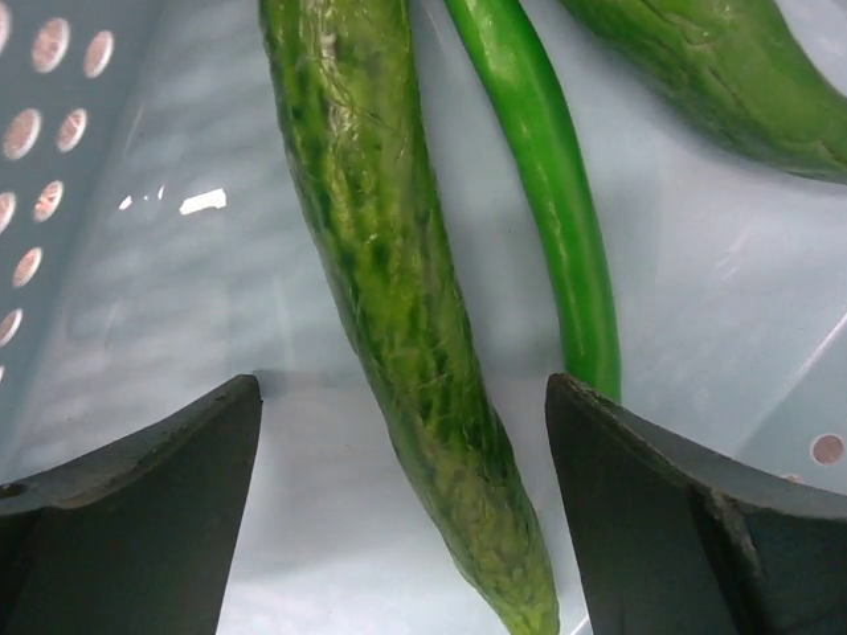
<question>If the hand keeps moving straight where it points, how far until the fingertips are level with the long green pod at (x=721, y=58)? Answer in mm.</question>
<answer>27</answer>
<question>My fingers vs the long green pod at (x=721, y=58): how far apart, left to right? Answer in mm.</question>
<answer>62 to the right</answer>
